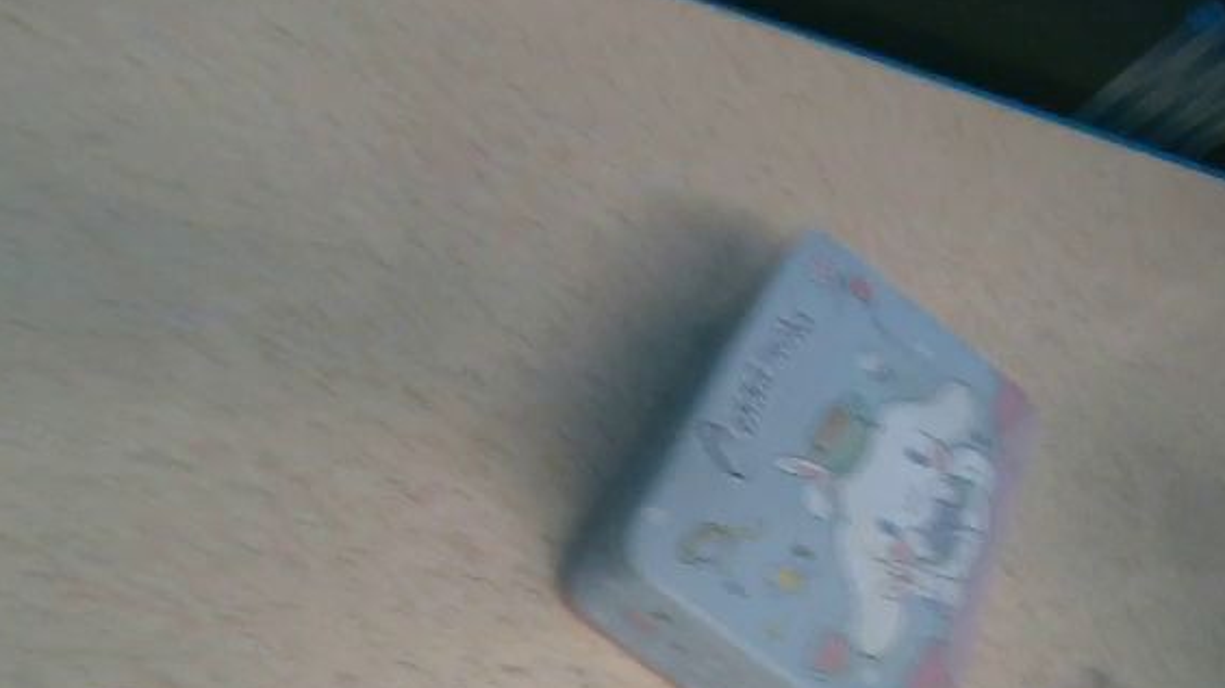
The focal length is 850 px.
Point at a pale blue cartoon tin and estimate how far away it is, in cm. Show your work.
Location: (796, 558)
Opposite edges: (689, 416), (975, 622)
Size in the image = √((975 - 689)² + (622 - 416)²) = 352 px
Physical size ≈ 12.8 cm
Distance from the camera = focal length × physical size / size in the image = 850 × 12.8 / 352 = 30.9 cm
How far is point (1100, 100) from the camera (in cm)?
60.0
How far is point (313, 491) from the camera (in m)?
0.32
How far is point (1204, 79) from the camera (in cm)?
58.2
